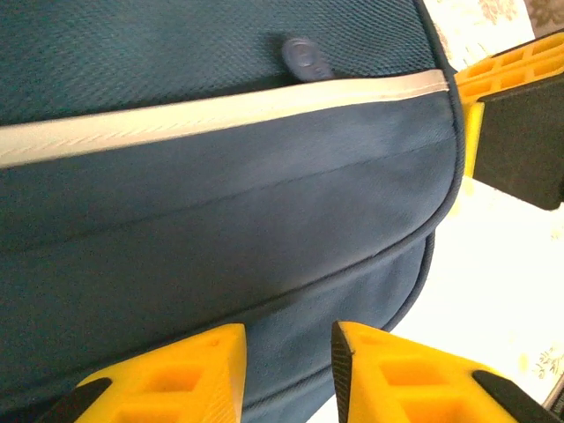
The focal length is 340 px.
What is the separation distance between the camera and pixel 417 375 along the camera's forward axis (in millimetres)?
71

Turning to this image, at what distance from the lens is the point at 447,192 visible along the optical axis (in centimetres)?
14.0

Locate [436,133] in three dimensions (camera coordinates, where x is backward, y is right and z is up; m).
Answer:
(-0.135, 0.060, 0.031)

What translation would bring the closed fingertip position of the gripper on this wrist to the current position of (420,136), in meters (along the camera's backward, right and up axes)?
(-0.038, 0.051, 0.064)

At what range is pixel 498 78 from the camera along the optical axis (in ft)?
0.447

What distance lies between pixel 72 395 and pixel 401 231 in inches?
4.51

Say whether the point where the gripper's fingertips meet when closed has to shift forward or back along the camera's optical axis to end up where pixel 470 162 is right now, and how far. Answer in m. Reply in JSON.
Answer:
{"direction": "forward", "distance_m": 0.050}

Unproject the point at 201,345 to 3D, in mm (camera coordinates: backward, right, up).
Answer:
(-77, -19, -30)

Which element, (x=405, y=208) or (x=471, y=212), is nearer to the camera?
(x=405, y=208)

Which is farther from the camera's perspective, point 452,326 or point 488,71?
point 452,326

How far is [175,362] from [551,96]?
139 mm

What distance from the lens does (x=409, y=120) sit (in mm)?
129

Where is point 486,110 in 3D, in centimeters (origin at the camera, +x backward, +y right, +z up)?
(-12.8, 7.6, 3.8)

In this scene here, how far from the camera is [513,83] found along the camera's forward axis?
0.130m

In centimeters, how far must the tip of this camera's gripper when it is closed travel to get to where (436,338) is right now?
26.2

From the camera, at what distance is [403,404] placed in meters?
0.056

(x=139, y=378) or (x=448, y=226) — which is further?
(x=448, y=226)

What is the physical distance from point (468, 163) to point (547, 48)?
5.3cm

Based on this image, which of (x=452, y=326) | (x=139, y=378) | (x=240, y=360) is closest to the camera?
(x=139, y=378)

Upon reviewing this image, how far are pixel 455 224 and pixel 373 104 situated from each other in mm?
269

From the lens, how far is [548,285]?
1.412 feet

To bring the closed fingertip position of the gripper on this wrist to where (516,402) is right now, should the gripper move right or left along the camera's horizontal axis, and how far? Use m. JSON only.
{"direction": "right", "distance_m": 0.036}

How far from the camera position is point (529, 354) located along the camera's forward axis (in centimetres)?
38.2

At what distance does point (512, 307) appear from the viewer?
14.87 inches

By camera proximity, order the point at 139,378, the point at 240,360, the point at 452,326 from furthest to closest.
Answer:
the point at 452,326 → the point at 240,360 → the point at 139,378

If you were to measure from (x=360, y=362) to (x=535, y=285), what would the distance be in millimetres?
454

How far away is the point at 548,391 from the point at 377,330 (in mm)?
453
